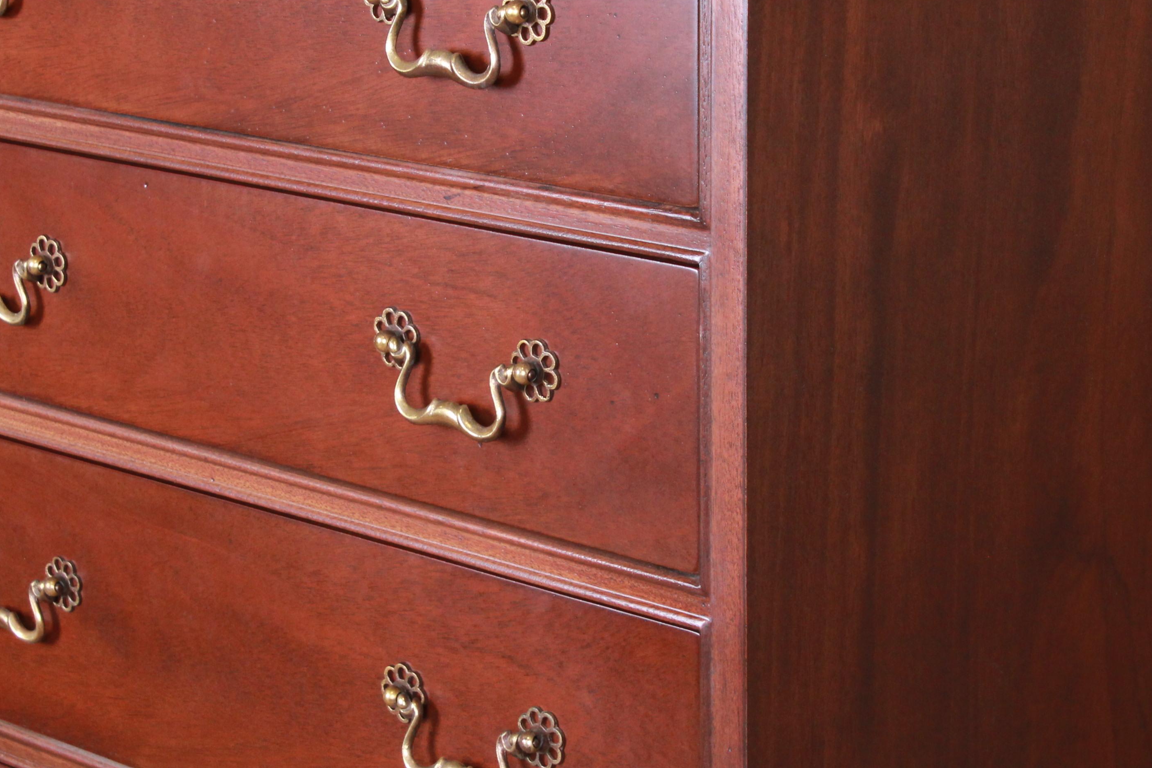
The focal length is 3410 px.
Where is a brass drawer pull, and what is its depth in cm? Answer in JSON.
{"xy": [441, 61], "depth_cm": 164.4}
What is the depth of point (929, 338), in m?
1.65
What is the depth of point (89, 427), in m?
1.90
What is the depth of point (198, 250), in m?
1.81
